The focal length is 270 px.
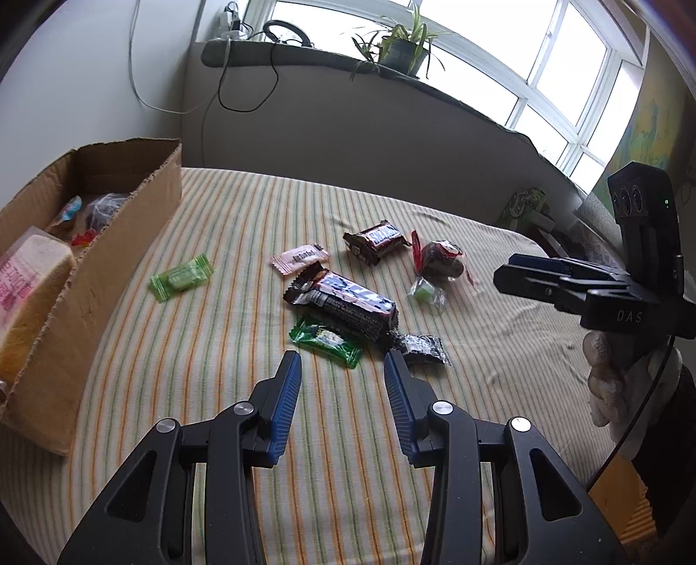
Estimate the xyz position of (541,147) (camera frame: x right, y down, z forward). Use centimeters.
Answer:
(145.5, -103.9, 134.5)

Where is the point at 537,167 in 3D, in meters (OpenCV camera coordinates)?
(0.711, -0.445, 0.712)

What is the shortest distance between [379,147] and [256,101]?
34.9 centimetres

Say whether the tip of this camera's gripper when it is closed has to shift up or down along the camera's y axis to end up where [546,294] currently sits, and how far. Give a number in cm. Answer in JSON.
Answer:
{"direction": "up", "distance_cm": 3.2}

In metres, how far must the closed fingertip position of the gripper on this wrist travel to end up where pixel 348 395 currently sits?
0.034

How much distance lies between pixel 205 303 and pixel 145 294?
0.048 m

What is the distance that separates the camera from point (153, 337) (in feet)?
0.440

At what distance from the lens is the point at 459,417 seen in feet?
0.226

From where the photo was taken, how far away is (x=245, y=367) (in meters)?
0.142

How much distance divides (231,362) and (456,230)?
33.1cm

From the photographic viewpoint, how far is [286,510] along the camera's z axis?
9.6 cm

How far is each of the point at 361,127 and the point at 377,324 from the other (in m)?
0.615

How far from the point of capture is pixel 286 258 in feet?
0.684

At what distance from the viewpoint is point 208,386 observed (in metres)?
0.128

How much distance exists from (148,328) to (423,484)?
0.194 metres

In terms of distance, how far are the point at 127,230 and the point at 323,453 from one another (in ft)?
0.587

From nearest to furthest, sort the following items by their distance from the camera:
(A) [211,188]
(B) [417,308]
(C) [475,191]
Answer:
(B) [417,308] → (A) [211,188] → (C) [475,191]

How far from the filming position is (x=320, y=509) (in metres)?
0.100

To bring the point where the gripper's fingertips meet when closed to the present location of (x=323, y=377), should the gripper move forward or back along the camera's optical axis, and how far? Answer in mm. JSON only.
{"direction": "forward", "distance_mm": 23}

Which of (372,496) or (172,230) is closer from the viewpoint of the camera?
(372,496)

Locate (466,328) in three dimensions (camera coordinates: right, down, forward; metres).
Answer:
(0.112, 0.035, 0.223)

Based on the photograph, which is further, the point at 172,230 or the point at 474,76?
the point at 474,76

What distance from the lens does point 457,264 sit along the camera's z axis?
0.242m

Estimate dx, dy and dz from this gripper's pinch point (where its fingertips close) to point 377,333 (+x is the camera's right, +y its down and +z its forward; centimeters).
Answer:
(2.4, -0.6, 4.6)

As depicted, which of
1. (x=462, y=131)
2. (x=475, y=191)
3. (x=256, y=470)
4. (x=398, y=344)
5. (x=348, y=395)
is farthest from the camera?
(x=475, y=191)

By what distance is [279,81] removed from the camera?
1.596 feet
